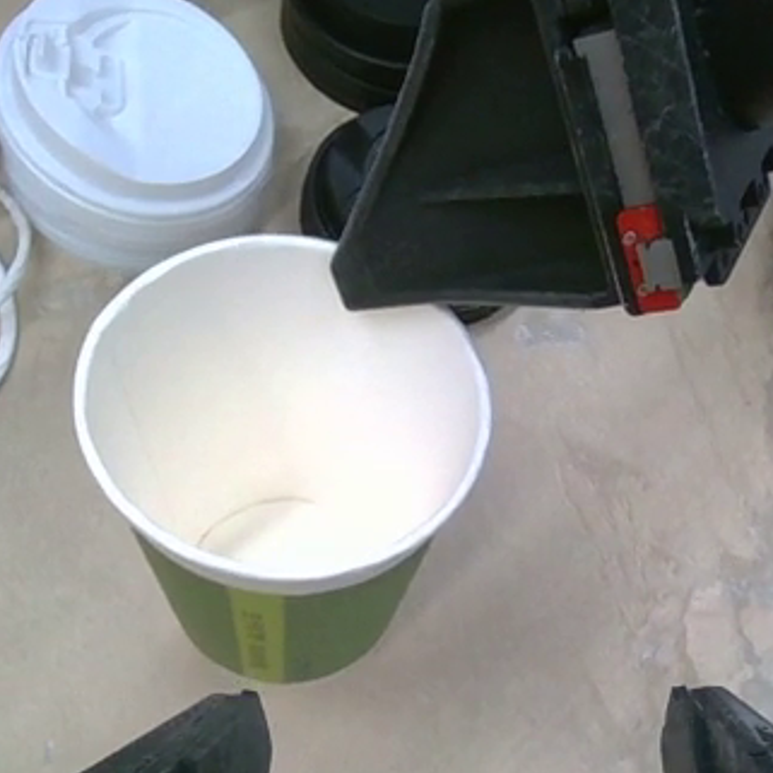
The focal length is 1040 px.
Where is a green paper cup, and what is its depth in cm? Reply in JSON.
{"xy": [285, 417], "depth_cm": 28.0}
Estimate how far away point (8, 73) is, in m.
0.324
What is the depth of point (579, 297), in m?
0.209
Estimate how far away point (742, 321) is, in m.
0.434
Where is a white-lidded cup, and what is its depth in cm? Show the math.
Pixel: (128, 92)
Edges: (0, 161), (257, 70)
Span in the image = √((257 - 0)² + (161 - 70)²) = 273 px
Real span ≈ 8.9 cm
Depth = focal length · real span / span in the image = 1040 · 8.9 / 273 = 33.9 cm
